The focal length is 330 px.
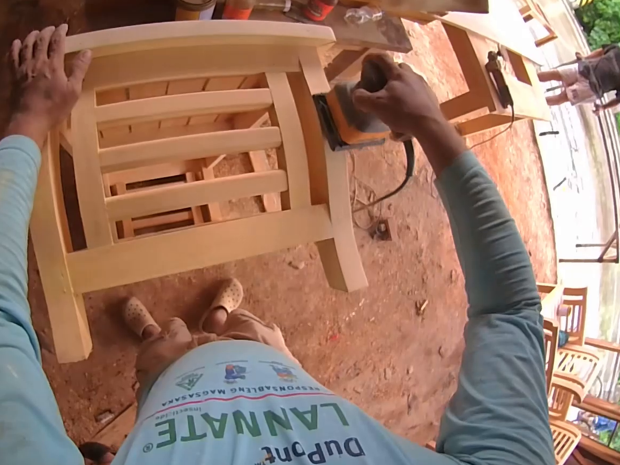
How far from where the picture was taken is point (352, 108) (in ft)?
1.50

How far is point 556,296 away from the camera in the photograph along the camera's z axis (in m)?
2.29

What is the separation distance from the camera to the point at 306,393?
0.32 metres

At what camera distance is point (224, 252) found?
45.8 centimetres

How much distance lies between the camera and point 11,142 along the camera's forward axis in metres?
0.24

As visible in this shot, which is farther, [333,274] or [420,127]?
[333,274]

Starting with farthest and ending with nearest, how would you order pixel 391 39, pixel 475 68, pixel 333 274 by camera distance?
pixel 475 68 → pixel 391 39 → pixel 333 274

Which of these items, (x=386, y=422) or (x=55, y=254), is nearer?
(x=55, y=254)

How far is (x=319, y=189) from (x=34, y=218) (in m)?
0.43

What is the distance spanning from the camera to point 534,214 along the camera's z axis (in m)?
2.66

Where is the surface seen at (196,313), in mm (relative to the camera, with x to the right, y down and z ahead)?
(-502, 368, 1397)

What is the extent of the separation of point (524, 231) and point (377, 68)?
9.016 feet

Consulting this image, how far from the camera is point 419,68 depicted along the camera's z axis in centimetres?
198.0

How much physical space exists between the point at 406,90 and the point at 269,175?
231 mm

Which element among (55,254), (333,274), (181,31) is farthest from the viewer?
(333,274)

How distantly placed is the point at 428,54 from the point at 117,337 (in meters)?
2.67

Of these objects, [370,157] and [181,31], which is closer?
[181,31]

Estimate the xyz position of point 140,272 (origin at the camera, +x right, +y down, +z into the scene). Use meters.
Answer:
(-0.231, 0.056, 0.408)

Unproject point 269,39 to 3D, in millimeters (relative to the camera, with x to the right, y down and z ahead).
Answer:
(-55, -316, 473)

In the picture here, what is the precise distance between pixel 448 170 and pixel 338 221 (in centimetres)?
22.6

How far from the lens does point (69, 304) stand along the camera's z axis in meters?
0.34

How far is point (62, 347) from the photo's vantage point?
321 millimetres

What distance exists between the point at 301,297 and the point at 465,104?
1.25 meters
